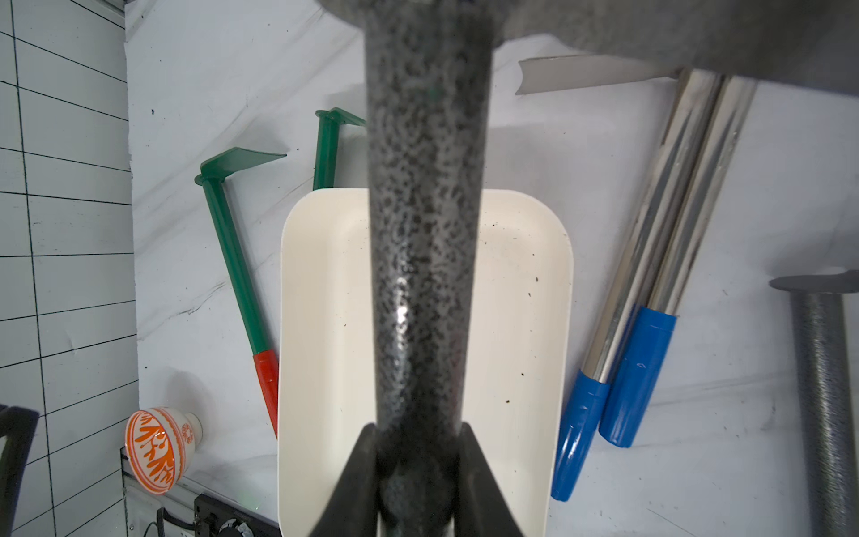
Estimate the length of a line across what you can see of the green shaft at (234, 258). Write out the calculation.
Real span ≈ 22.4 cm
Edges: (210, 177), (263, 350)
Span in pixels = √((263 − 210)² + (350 − 177)²) = 181 px
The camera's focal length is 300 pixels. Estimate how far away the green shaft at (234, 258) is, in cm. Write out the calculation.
Depth = focal length × real span / span in pixels = 300 × 22.4 / 181 = 37.1 cm
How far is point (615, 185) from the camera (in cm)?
25.9
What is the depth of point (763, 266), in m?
0.230
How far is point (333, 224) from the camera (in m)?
0.330
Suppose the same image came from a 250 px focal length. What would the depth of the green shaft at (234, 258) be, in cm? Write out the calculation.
Depth = focal length × real span / span in pixels = 250 × 22.4 / 181 = 30.9 cm
